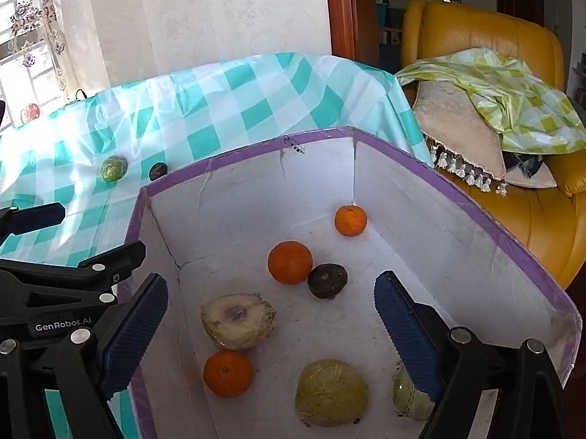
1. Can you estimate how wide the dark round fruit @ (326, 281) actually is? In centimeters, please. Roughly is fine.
Around 4 cm
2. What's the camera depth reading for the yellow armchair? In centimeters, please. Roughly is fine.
Around 92 cm
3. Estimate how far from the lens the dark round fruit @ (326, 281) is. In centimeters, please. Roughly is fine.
Around 26 cm
